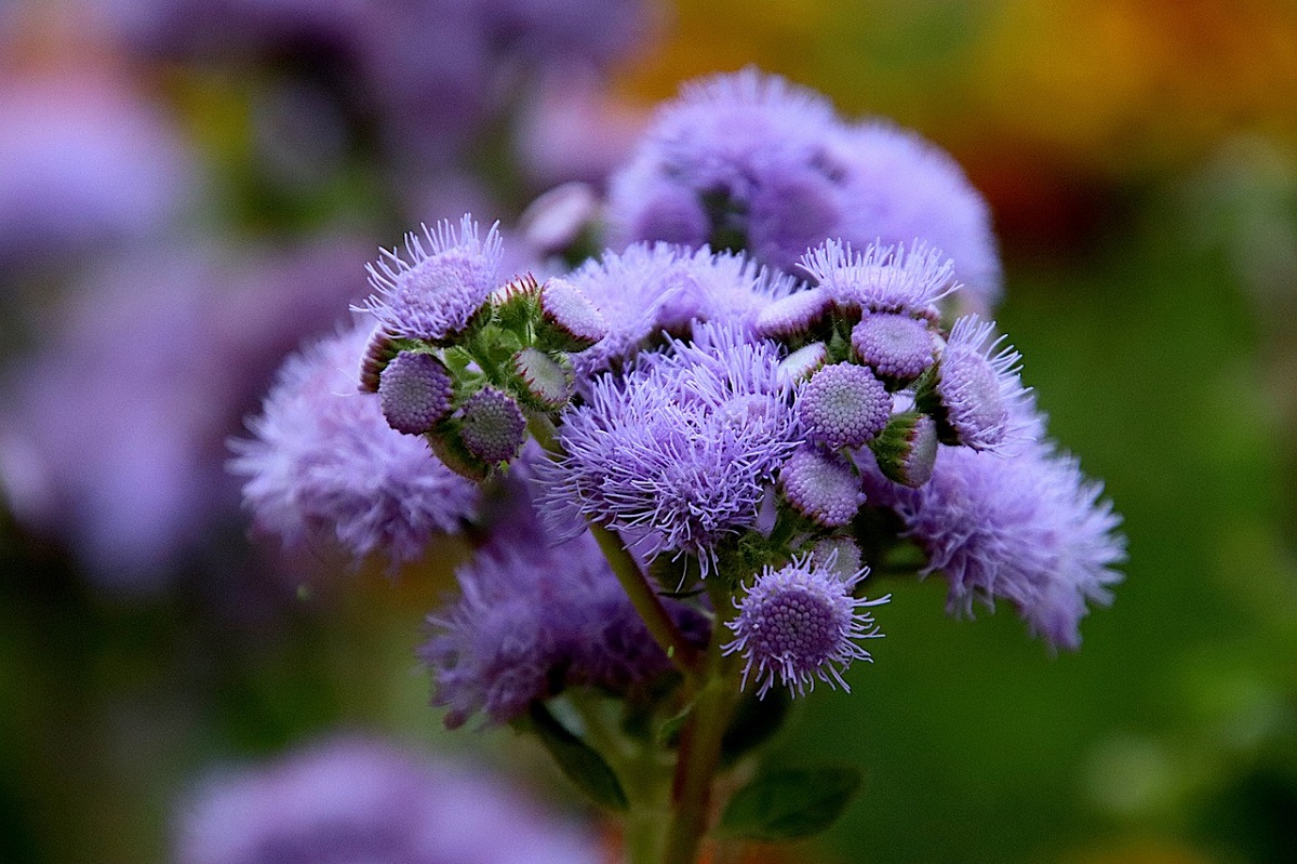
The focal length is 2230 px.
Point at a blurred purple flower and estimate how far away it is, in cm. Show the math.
Location: (796, 181)
Edges: (636, 154), (986, 215)
Size in pixels = √((986 - 636)² + (215 - 154)²) = 355 px
Actual size ≈ 2.7 cm
Distance from the camera = focal length · actual size / size in pixels = 2230 · 2.7 / 355 = 17.0 cm
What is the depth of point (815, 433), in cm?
13.6
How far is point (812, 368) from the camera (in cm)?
13.7
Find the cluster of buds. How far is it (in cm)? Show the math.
Location: (883, 371)
Edges: (844, 521), (883, 247)
Size in pixels = √((883 - 844)² + (521 - 247)²) = 277 px
Actual size ≈ 1.7 cm
Distance from the camera = focal length · actual size / size in pixels = 2230 · 1.7 / 277 = 13.7 cm
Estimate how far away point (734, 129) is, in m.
0.170
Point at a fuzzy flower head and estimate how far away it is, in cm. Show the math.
Location: (537, 624)
Edges: (420, 653), (693, 614)
Size in pixels = √((693 - 420)² + (653 - 614)²) = 276 px
Actual size ≈ 1.9 cm
Distance from the camera = focal length · actual size / size in pixels = 2230 · 1.9 / 276 = 15.4 cm
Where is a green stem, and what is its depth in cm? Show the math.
Location: (702, 741)
Edges: (681, 863), (720, 580)
Size in pixels = √((720 - 681)² + (863 - 580)²) = 286 px
Actual size ≈ 1.9 cm
Distance from the camera = focal length · actual size / size in pixels = 2230 · 1.9 / 286 = 14.8 cm
